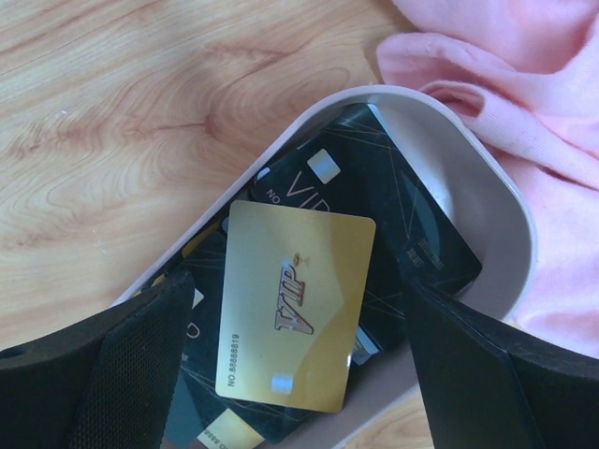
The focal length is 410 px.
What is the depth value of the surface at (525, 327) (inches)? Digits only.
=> 6.8
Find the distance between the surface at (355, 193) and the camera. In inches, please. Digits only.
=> 6.1
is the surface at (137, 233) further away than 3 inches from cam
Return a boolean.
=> true
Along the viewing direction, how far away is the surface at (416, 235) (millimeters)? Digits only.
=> 160
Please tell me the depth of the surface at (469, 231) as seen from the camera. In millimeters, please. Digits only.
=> 165
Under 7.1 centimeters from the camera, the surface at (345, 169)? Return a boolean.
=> false
